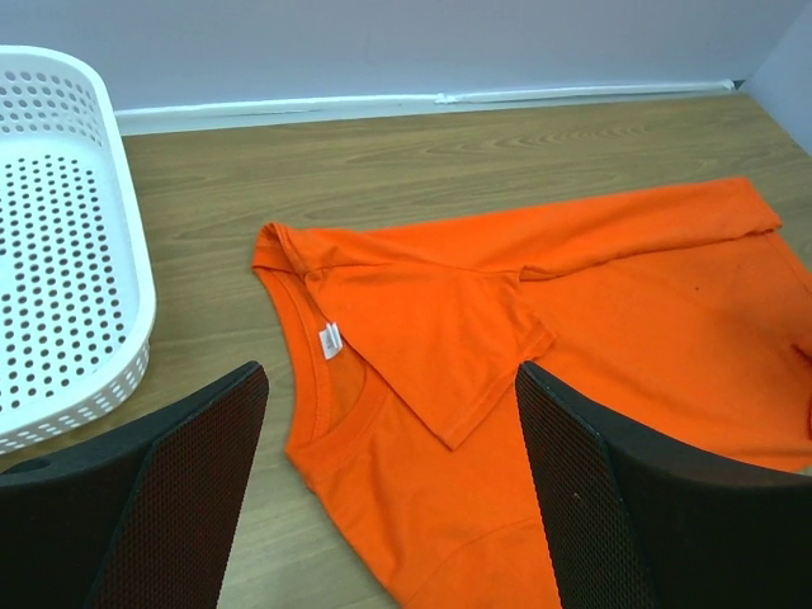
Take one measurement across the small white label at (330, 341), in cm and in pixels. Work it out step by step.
Real span ≈ 2.6 cm
Endpoints: (326, 326), (335, 355)
Span in the image = sqrt((335 - 326)^2 + (355 - 326)^2) = 30 px
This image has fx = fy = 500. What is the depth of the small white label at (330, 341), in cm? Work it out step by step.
Distance from the camera = focal length * real span / span in the image = 500 * 2.6 / 30 = 43.3 cm
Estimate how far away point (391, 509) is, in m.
0.36
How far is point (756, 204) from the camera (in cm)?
62.6
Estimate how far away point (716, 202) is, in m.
0.62
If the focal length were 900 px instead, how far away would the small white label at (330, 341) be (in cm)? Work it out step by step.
Distance from the camera = focal length * real span / span in the image = 900 * 2.6 / 30 = 78.0 cm
